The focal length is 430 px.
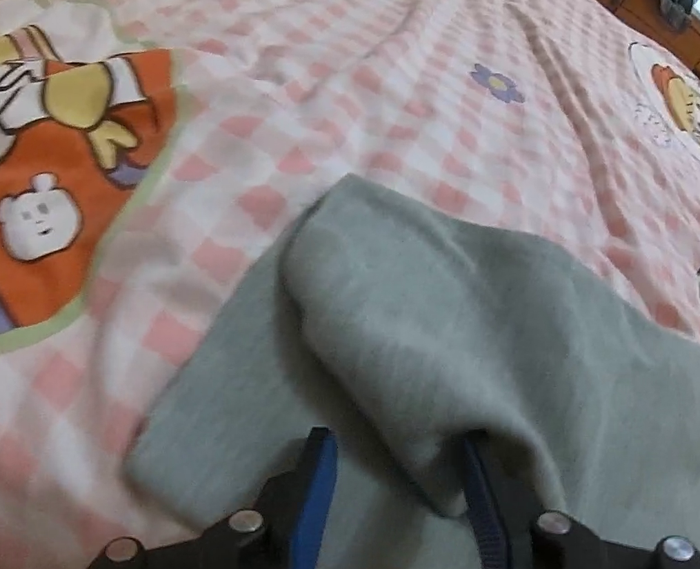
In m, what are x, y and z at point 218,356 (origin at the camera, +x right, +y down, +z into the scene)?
(-0.042, 0.022, 0.128)

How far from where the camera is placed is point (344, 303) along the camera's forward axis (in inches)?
5.43

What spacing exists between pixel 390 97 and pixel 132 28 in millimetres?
193

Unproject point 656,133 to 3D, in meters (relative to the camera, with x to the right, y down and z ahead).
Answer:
(0.449, -0.247, 0.487)

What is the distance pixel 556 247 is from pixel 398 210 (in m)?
0.08

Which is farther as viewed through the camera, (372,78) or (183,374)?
(372,78)

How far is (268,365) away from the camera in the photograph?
0.429 ft

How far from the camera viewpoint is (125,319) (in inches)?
5.04

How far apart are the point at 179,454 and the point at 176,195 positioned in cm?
10.0

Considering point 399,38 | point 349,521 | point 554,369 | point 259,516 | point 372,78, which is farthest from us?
point 399,38

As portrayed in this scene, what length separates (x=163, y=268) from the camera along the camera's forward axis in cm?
13.9

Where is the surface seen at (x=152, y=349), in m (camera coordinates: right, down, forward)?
(-0.064, 0.019, 0.126)

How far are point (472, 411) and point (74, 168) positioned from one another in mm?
191

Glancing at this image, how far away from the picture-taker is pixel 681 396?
172 mm

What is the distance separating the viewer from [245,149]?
18.2cm

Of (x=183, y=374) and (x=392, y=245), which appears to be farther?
(x=392, y=245)

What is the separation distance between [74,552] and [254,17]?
1.103ft

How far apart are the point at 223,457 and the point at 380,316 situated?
2.60 inches

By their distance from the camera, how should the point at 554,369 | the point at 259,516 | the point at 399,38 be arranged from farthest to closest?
1. the point at 399,38
2. the point at 554,369
3. the point at 259,516

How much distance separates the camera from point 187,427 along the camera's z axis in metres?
0.11

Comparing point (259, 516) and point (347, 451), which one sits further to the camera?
point (347, 451)

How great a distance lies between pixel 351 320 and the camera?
0.13 meters

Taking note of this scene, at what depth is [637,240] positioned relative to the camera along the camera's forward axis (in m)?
0.26
